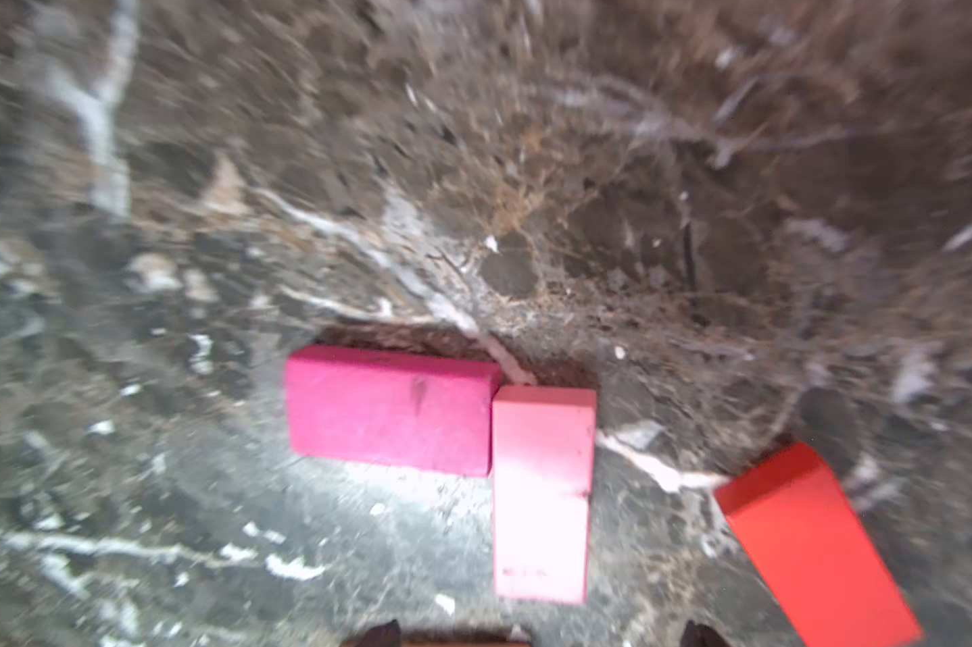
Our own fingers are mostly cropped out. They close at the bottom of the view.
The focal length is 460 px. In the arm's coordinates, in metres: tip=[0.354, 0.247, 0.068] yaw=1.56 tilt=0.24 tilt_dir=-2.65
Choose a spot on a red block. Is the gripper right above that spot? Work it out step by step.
Red block: pixel (816, 555)
Spot straight below the gripper: (554, 533)
Gap right in the image ≈ 0.074 m
Gap up in the image ≈ -0.001 m
Image right, in the arm's axes = (cos(yaw), sin(yaw)) = (cos(1.56), sin(1.56)) = (0.011, 1.000)
Image up, in the arm's axes = (-sin(yaw), cos(yaw)) = (-1.000, 0.011)
Move = gap right × image right + gap up × image up = 0.074 × (0.011, 1.000) + (-0.001) × (-1.000, 0.011) = (0.002, 0.074) m
New position = tip + move = (0.354, 0.247) + (0.002, 0.074) = (0.356, 0.321) m
Distance to move = √(0.002² + 0.074²) = 0.074 m
Lined up (within 0.02 m)? 0.074 ≥ 0.02, so no
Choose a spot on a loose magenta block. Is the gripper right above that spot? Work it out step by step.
Loose magenta block: pixel (387, 408)
Spot straight below the gripper: (554, 533)
Gap right in the image ≈ -0.047 m
Gap up in the image ≈ 0.034 m
Image right, in the arm's axes = (cos(yaw), sin(yaw)) = (cos(1.56), sin(1.56)) = (0.011, 1.000)
Image up, in the arm's axes = (-sin(yaw), cos(yaw)) = (-1.000, 0.011)
Move = gap right × image right + gap up × image up = -0.047 × (0.011, 1.000) + 0.034 × (-1.000, 0.011) = (-0.035, -0.047) m
New position = tip + move = (0.354, 0.247) + (-0.035, -0.047) = (0.319, 0.200) m
Distance to move = √((-0.035)² + (-0.047)²) = 0.059 m
Lined up (within 0.02 m)? 0.059 ≥ 0.02, so no
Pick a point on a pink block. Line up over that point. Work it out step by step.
Pink block: pixel (543, 493)
Spot straight below the gripper: (554, 533)
Gap right in the image ≈ -0.003 m
Gap up in the image ≈ 0.012 m
Image right, in the arm's axes = (cos(yaw), sin(yaw)) = (cos(1.56), sin(1.56)) = (0.011, 1.000)
Image up, in the arm's axes = (-sin(yaw), cos(yaw)) = (-1.000, 0.011)
Move = gap right × image right + gap up × image up = -0.003 × (0.011, 1.000) + 0.012 × (-1.000, 0.011) = (-0.012, -0.003) m
New position = tip + move = (0.354, 0.247) + (-0.012, -0.003) = (0.342, 0.244) m
Distance to move = √((-0.012)² + (-0.003)²) = 0.012 m
Lined up to begin with (within 0.02 m)? 0.012 < 0.02, so yes
